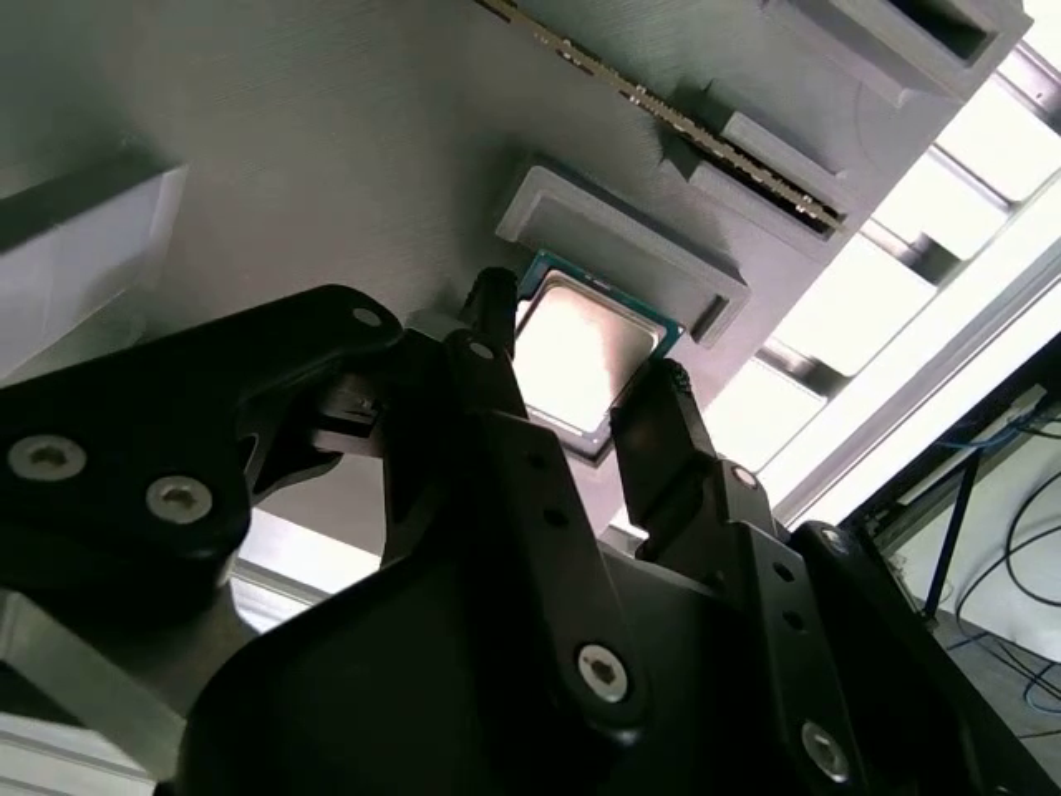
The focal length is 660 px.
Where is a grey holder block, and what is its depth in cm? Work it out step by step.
Pixel: (557, 214)
Opposite edges: (515, 194), (738, 312)
Span in the image = √((738 - 515)² + (312 - 194)²) = 252 px
Actual span ≈ 5.7 cm
Distance = focal length · actual span / span in the image = 660 · 5.7 / 252 = 14.9 cm
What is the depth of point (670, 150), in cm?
14.1
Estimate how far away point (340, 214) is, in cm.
15.2
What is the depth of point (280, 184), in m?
0.15
